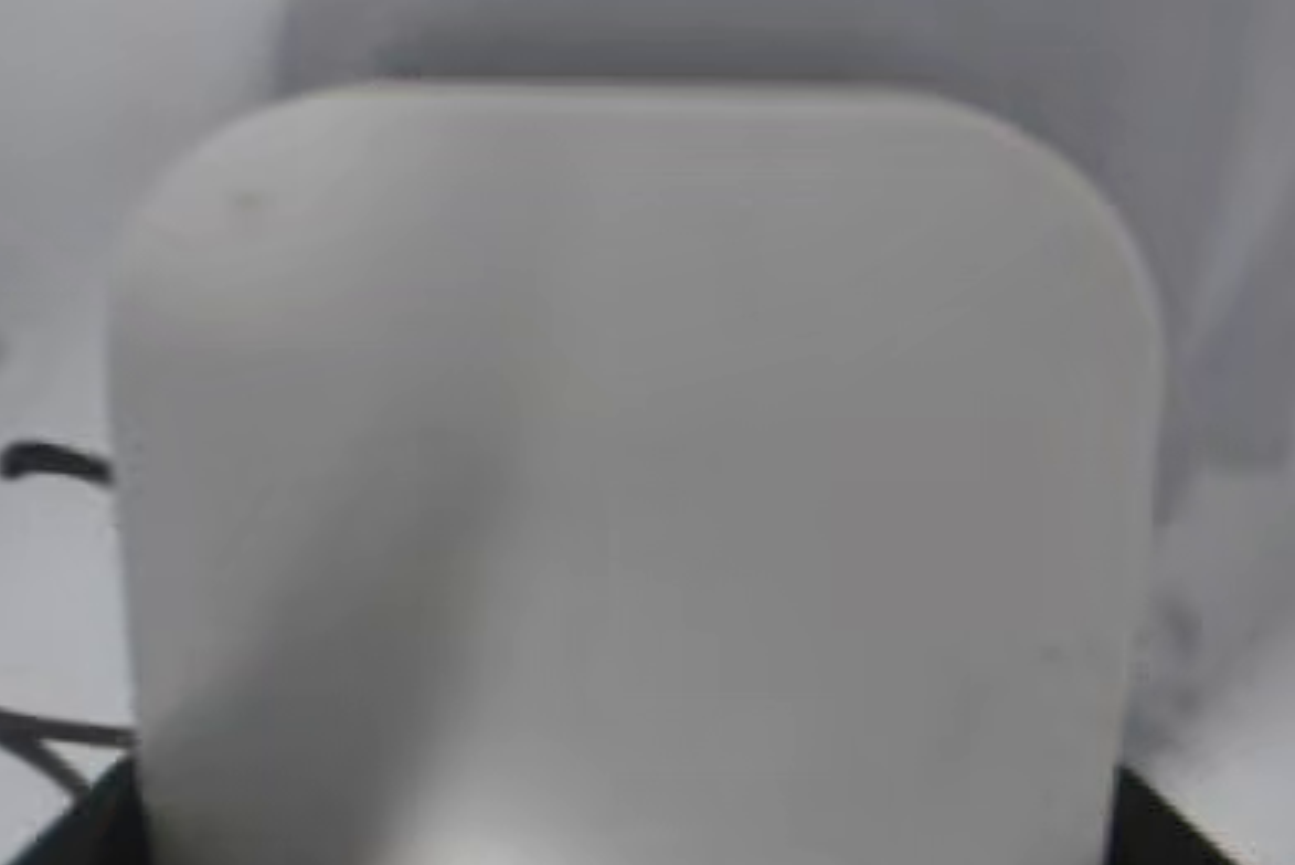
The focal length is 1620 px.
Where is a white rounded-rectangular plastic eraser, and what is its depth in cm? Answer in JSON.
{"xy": [637, 475], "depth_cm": 9.8}
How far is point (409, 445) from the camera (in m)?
0.10
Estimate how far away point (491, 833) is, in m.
0.10
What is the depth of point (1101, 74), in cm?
12.2
